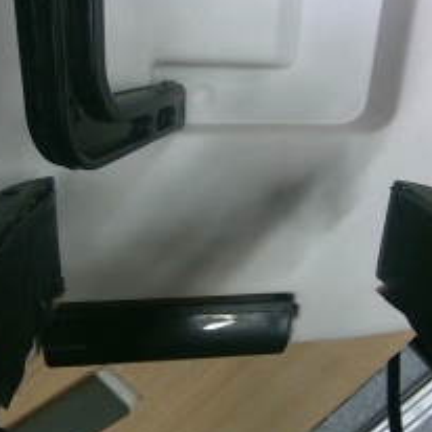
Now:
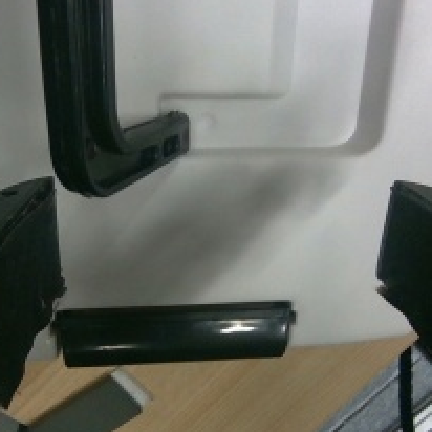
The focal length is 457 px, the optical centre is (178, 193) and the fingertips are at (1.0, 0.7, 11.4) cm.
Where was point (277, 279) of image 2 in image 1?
[279, 271]
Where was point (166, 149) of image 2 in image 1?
[161, 121]
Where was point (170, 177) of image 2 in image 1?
[165, 154]
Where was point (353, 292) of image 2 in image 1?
[359, 283]
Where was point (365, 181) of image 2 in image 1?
[375, 162]
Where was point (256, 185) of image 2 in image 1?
[258, 167]
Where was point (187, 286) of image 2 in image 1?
[183, 277]
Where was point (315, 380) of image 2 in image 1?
[313, 378]
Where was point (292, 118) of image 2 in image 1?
[297, 93]
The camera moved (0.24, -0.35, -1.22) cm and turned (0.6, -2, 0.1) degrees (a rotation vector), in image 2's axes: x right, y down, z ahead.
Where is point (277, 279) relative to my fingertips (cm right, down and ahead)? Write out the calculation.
Match in image 1: (279, 271)
Lens distortion: small
Corrected for the turn = (279, 271) rotated by (-0.6, 2, -0.1) degrees = (296, 276)
Parallax in x = 296 − 277 = 19 px
Pixels from centre = 296 − 178 = 118 px
Depth = (focal length × move right − pixels from centre × move ahead) ÷ parallax = (457 × 0.24 − 118 × (-1.22)) ÷ 19 = (109.68 − (-143.96)) ÷ 19 = 253.64 ÷ 19 = 13.3 cm
Right of the camera = (x − centre x) × depth ÷ focal length = (277 − 178) × 13.3 ÷ 457 = 2.9 cm
Down from the camera = (y − centre y) × depth ÷ focal length = (279 − 193) × 13.3 ÷ 457 = 2.5 cm
From the fingertips = (right, down, depth) − fingertips = (2.9, 2.5, 13.3) − (1.0, 0.7, 11.4) = (1.9, 1.8, 1.9) cm
Would the fingertips close on that exact spot? no
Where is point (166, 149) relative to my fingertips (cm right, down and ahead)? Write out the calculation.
Match in image 1: (161, 121)
Lens distortion: small
Corrected for the turn = (161, 121) rotated by (-0.6, 2, -0.1) degrees = (177, 126)
Parallax in y = 126 − 149 = -23 px
Pixels from centre = 126 − 193 = -67 px
Depth = (focal length × move down − pixels from centre × move ahead) ÷ parallax = (457 × (-0.35) − (-67) × (-1.22)) ÷ (-23) = (-159.95 − 81.74) ÷ (-23) = -241.69 ÷ (-23) = 10.5 cm
Right of the camera = (x − centre x) × depth ÷ focal length = (166 − 178) × 10.5 ÷ 457 = -0.3 cm
Down from the camera = (y − centre y) × depth ÷ focal length = (149 − 193) × 10.5 ÷ 457 = -1.0 cm
From the fingertips = (right, down, depth) − fingertips = (-0.3, -1.0, 10.5) − (1.0, 0.7, 11.4) = (-1.3, -1.7, -0.9) cm
Would the fingertips close on that exact spot? no
